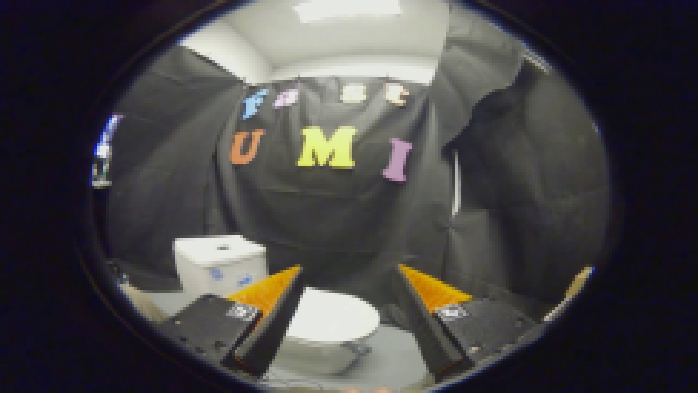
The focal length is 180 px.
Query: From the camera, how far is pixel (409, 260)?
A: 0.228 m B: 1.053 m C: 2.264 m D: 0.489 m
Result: B
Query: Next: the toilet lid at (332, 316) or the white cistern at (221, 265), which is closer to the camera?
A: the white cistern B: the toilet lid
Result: A
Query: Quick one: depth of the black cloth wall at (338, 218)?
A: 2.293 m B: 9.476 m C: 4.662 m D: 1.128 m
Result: D
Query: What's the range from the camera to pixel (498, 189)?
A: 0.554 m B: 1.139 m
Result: A
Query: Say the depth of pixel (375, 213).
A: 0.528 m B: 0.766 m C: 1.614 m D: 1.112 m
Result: D
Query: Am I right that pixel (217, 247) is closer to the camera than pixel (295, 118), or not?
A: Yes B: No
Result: A
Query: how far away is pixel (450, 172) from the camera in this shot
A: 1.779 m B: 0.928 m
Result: B
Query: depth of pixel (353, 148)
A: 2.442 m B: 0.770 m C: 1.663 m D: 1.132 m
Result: D
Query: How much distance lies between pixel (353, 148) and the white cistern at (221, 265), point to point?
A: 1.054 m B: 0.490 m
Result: A
